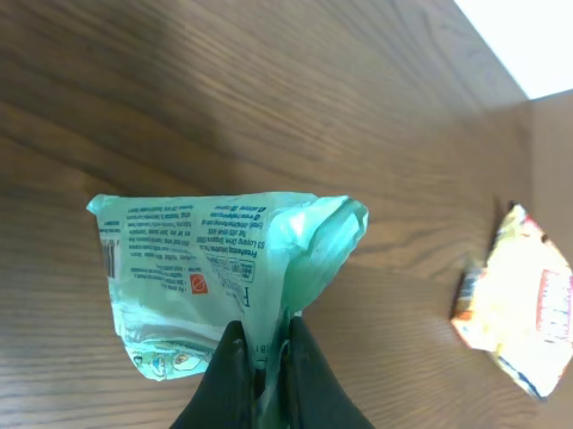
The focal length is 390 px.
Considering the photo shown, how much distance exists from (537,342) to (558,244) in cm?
23.6

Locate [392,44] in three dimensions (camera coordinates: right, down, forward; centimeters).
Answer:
(10.1, -16.4, 38.0)

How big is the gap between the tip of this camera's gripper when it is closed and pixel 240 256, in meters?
0.025

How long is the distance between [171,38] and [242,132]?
0.067 meters

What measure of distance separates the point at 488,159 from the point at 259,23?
0.406 meters

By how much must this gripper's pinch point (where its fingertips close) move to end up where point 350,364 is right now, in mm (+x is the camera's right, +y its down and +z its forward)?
(55, 79, 202)

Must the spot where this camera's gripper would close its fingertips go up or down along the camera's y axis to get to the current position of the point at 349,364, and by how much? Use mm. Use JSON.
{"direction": "down", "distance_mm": 79}

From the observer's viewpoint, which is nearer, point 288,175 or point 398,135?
point 288,175

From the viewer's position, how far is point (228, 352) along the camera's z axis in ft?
0.251

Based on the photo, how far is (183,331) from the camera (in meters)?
0.125

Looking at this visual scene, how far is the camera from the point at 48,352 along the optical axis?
15.6cm

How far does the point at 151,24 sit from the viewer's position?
20.0cm

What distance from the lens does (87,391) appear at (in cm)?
16.5

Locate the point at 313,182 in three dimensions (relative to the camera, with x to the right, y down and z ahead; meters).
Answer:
(0.019, -0.023, 0.282)

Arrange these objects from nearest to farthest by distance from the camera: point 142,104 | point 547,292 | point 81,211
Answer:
point 81,211
point 142,104
point 547,292

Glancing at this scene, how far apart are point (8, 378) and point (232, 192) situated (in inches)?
5.50

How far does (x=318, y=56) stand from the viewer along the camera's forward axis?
29.8 cm

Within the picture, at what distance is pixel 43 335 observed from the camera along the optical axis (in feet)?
0.508

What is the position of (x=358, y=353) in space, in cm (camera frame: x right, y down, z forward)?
(5.5, 10.8, 30.5)

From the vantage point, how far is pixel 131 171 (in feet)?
0.615

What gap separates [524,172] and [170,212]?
68.0 centimetres

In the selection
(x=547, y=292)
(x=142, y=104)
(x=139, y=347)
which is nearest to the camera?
(x=139, y=347)

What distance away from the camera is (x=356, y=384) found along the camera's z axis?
300mm

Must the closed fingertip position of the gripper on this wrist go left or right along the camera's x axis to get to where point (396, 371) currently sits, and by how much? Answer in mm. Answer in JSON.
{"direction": "right", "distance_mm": 102}

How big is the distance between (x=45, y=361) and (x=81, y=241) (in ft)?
0.172

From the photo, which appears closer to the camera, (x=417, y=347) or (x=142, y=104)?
(x=142, y=104)

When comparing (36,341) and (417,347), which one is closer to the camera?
(36,341)
